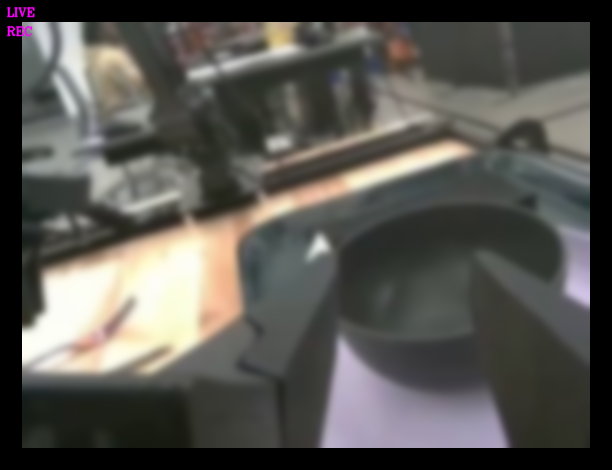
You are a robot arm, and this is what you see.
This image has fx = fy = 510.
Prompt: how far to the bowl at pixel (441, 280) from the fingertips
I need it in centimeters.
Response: around 27.0 cm

